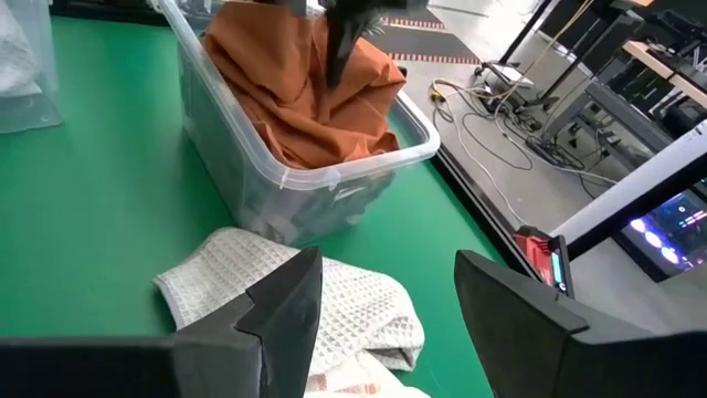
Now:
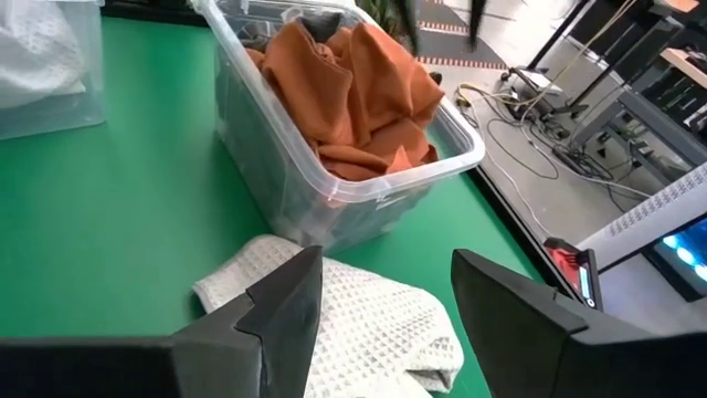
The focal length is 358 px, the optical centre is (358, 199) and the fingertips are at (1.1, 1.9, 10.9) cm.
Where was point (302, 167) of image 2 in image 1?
[252, 156]
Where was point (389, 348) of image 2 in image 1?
[347, 329]
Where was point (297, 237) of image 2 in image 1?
[260, 228]
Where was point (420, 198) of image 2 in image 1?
[383, 188]
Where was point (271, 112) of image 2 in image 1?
[223, 101]
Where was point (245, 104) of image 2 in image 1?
[206, 99]
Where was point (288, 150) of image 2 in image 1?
[240, 140]
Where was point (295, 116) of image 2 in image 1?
[248, 100]
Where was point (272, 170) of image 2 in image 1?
[234, 164]
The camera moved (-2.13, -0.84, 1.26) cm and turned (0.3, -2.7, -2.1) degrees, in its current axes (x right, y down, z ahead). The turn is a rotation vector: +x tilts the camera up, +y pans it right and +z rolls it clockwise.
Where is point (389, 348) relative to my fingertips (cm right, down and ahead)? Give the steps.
Match in image 1: (347, 329)
Lens distortion: small
Without the rotation = (347, 329) rotated by (-0.3, 2.7, 2.1) degrees = (359, 331)
Parallax in x = 359 - 389 = -30 px
Pixels from centre = 359 - 358 = 1 px
Depth = (focal length * move right - pixels from centre * move ahead) / parallax = (358 * (-2.13) - 1 * 1.26) / (-30) = (-762.54 - 1.26) / (-30) = -763.8 / (-30) = 25.5 cm
Right of the camera = (x - centre x) * depth / focal length = (389 - 358) * 25.5 / 358 = 2.2 cm
Down from the camera = (y - centre y) * depth / focal length = (348 - 199) * 25.5 / 358 = 10.6 cm
From the fingertips = (right, down, depth) - fingertips = (2.2, 10.6, 25.5) - (1.1, 1.9, 10.9) = (1.1, 8.7, 14.6) cm
If I closed now, would that point be between the fingertips? no
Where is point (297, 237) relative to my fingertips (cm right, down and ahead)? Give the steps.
Match in image 1: (260, 228)
Lens distortion: small
Without the rotation = (260, 228) rotated by (-0.3, 2.7, 2.1) degrees = (277, 226)
Parallax in x = 277 - 297 = -20 px
Pixels from centre = 277 - 358 = -81 px
Depth = (focal length * move right - pixels from centre * move ahead) / parallax = (358 * (-2.13) - (-81) * 1.26) / (-20) = (-762.54 - (-102.06)) / (-20) = -660.48 / (-20) = 33.0 cm
Right of the camera = (x - centre x) * depth / focal length = (297 - 358) * 33.0 / 358 = -5.6 cm
Down from the camera = (y - centre y) * depth / focal length = (237 - 199) * 33.0 / 358 = 3.5 cm
From the fingertips = (right, down, depth) - fingertips = (-5.6, 3.5, 33.0) - (1.1, 1.9, 10.9) = (-6.7, 1.6, 22.1) cm
If I closed now, would that point be between the fingertips? no
